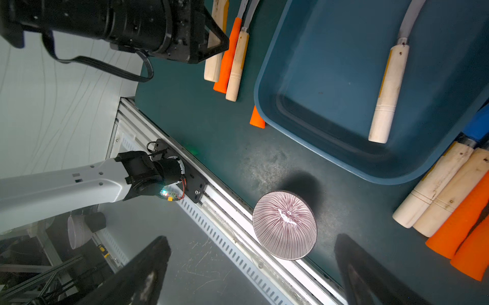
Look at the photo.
How far do the fingertips need to slide left or right to match up with the orange handle near column 226, row 64 in centimetres? -> For the orange handle near column 226, row 64: 4.5cm left.
With 60cm more along my pointing direction, would I still be short of the orange handle near column 226, row 64? True or false? -> False
Would you say the end effector should go up or down, in its camera view, to point directly at the orange handle near column 226, row 64? -> The gripper should go up.
